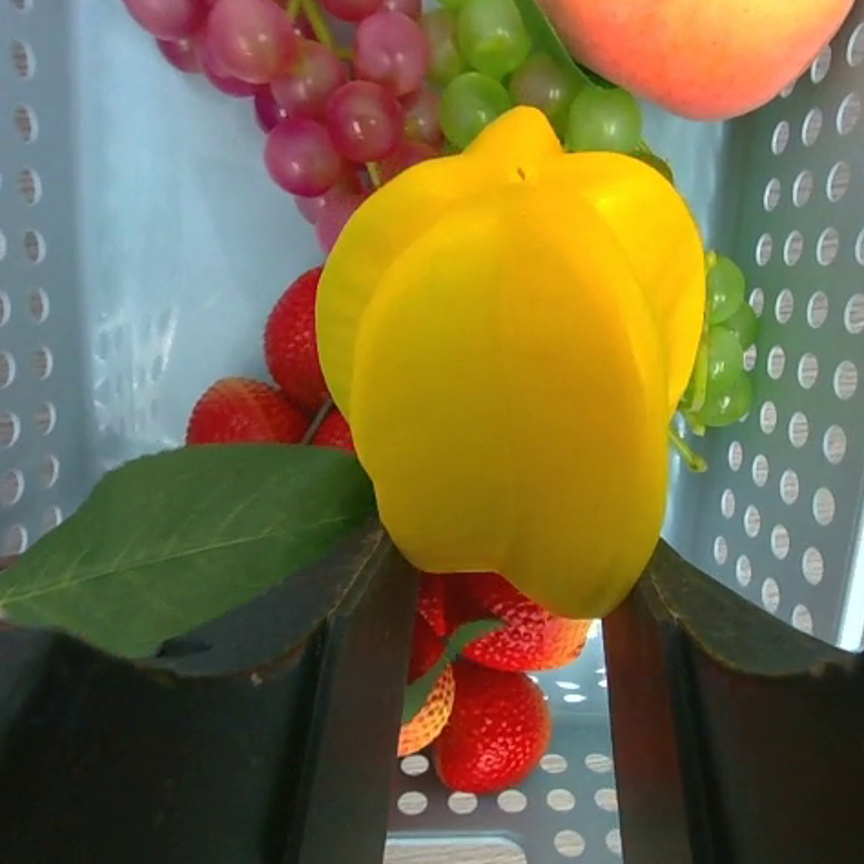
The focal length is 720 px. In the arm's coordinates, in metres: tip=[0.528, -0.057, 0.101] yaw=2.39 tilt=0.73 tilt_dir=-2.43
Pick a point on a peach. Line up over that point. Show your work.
Peach: pixel (699, 53)
Where the gripper would land: (503, 512)
Offset right in the image ≈ 0.039 m
Offset up in the image ≈ 0.094 m
Image right, in the arm's axes = (cos(yaw), sin(yaw)) = (cos(2.39), sin(2.39)) = (-0.731, 0.683)
Image up, in the arm's axes = (-sin(yaw), cos(yaw)) = (-0.683, -0.731)
Move = offset right * image right + offset up * image up = 0.039 * (-0.731, 0.683) + 0.094 * (-0.683, -0.731) = (-0.093, -0.042) m
Target = tip + move = (0.528, -0.057) + (-0.093, -0.042) = (0.435, -0.099) m
Length of the move = sqrt((-0.093)^2 + (-0.042)^2) = 0.102 m
Already lined up (within 0.02 m)? 0.102 >= 0.02, so no
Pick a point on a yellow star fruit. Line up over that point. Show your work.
Yellow star fruit: pixel (511, 299)
Where the gripper would land: (503, 512)
Offset right in the image ≈ -0.005 m
Offset up in the image ≈ 0.042 m
Image right, in the arm's axes = (cos(yaw), sin(yaw)) = (cos(2.39), sin(2.39)) = (-0.731, 0.683)
Image up, in the arm's axes = (-sin(yaw), cos(yaw)) = (-0.683, -0.731)
Move = offset right * image right + offset up * image up = -0.005 * (-0.731, 0.683) + 0.042 * (-0.683, -0.731) = (-0.025, -0.034) m
Target = tip + move = (0.528, -0.057) + (-0.025, -0.034) = (0.503, -0.091) m
Length of the move = sqrt((-0.025)^2 + (-0.034)^2) = 0.042 m
Already lined up (within 0.02 m)? 0.042 >= 0.02, so no
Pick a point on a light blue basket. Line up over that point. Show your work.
Light blue basket: pixel (119, 245)
Where the gripper would land: (503, 512)
Offset right in the image ≈ -0.105 m
Offset up in the image ≈ 0.059 m
Image right, in the arm's axes = (cos(yaw), sin(yaw)) = (cos(2.39), sin(2.39)) = (-0.731, 0.683)
Image up, in the arm's axes = (-sin(yaw), cos(yaw)) = (-0.683, -0.731)
Move = offset right * image right + offset up * image up = -0.105 * (-0.731, 0.683) + 0.059 * (-0.683, -0.731) = (0.036, -0.115) m
Target = tip + move = (0.528, -0.057) + (0.036, -0.115) = (0.564, -0.172) m
Length of the move = sqrt(0.036^2 + (-0.115)^2) = 0.121 m
Already lined up (within 0.02 m)? 0.121 >= 0.02, so no
